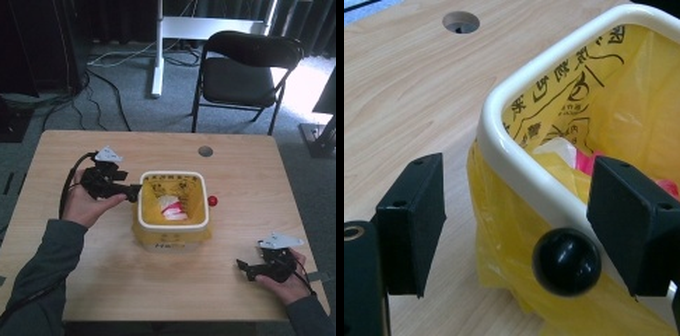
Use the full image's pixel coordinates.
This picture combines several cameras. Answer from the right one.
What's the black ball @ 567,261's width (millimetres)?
20 millimetres

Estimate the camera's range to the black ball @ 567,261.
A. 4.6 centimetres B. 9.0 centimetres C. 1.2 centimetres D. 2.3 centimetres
B

